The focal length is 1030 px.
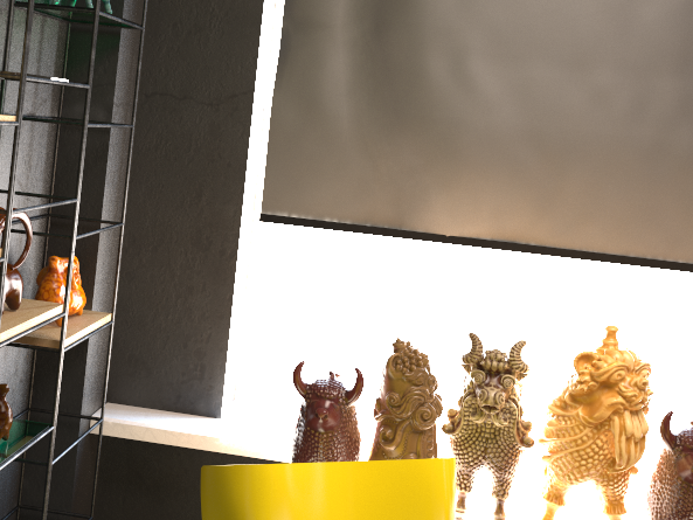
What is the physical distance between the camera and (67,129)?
11.6ft

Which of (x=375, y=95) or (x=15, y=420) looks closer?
(x=15, y=420)

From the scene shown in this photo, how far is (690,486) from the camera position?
3106mm

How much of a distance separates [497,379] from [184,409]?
1.31 m

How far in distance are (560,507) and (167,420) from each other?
1.41m

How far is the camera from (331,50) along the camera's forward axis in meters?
3.72

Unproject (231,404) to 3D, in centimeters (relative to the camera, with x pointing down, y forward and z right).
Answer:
(56, 411, -45)

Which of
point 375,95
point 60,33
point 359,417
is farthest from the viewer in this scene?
point 359,417

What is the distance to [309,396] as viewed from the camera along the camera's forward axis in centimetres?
319

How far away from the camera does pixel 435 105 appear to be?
3.67 metres

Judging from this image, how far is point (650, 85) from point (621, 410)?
1.22 m

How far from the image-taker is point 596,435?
10.2 feet

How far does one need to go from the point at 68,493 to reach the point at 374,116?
67.0 inches

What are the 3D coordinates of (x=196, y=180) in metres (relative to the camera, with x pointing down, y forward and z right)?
(-0.29, 3.81, -0.55)

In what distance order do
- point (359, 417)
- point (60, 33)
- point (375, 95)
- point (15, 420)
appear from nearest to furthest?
point (15, 420) → point (60, 33) → point (375, 95) → point (359, 417)

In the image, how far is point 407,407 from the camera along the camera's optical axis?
3150 mm

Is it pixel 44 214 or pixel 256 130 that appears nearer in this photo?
pixel 44 214

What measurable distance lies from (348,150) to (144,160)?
0.77m

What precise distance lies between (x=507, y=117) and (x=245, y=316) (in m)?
1.30

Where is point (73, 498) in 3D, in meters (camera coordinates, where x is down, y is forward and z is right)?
(0.82, 3.69, -0.95)

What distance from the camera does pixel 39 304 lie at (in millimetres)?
3005

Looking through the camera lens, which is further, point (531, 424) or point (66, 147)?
point (66, 147)

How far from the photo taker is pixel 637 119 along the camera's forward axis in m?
3.66
